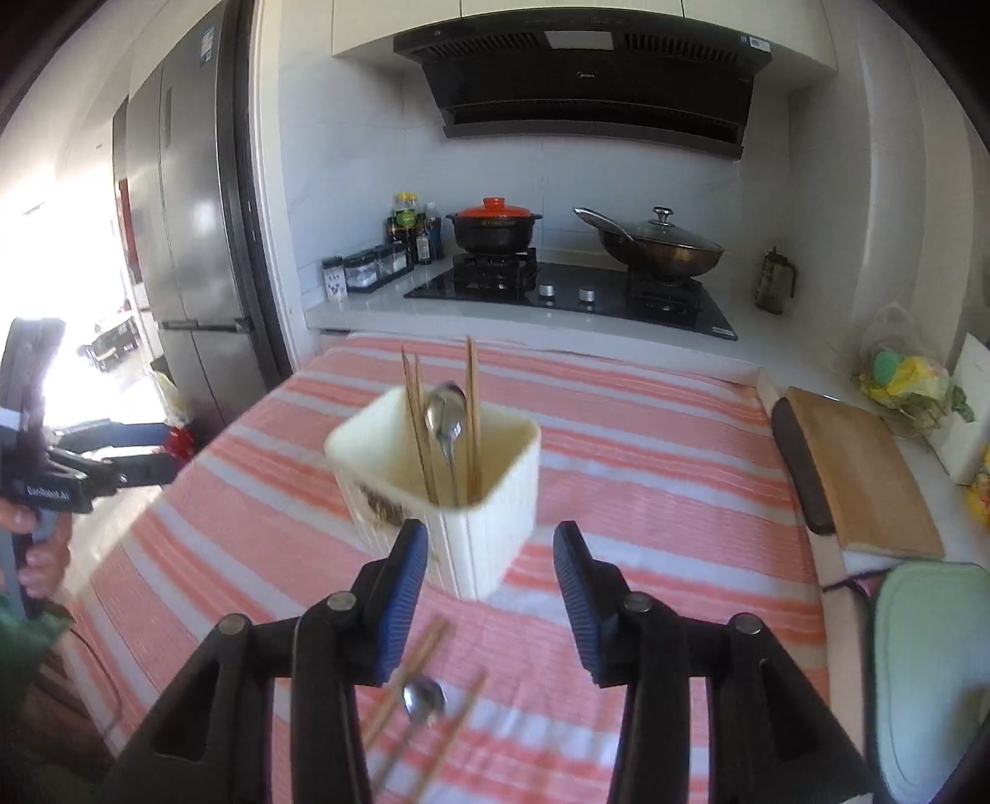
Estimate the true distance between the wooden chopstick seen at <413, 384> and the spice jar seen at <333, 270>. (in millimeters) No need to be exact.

645 millimeters.

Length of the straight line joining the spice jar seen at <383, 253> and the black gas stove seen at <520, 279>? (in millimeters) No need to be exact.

392 millimeters.

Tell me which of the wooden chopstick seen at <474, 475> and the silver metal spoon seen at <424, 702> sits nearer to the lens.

The silver metal spoon.

